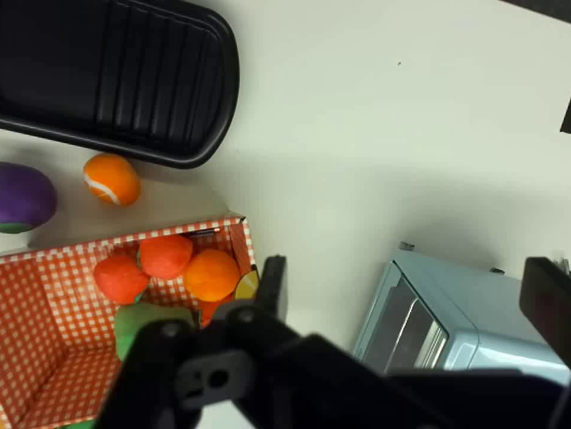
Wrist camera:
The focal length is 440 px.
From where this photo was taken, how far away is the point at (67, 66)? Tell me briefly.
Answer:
Roughly 44.0 cm.
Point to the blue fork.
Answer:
The camera can't see the blue fork from here.
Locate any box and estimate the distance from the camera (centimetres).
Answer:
(2, 304), 45.0 cm
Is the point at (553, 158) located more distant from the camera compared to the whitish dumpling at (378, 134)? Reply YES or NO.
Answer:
I'd need a view that shows the whitish dumpling, and this one doesn't.
